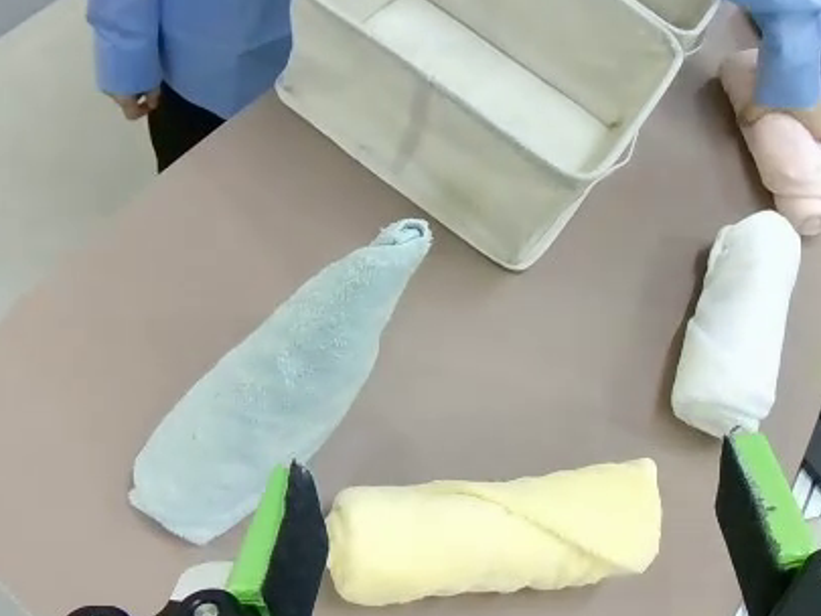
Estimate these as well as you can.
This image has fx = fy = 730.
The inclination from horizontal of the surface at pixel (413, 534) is 8 degrees.
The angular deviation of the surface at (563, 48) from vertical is 3 degrees.
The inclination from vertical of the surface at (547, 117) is 88 degrees.
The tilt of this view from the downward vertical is 27 degrees.
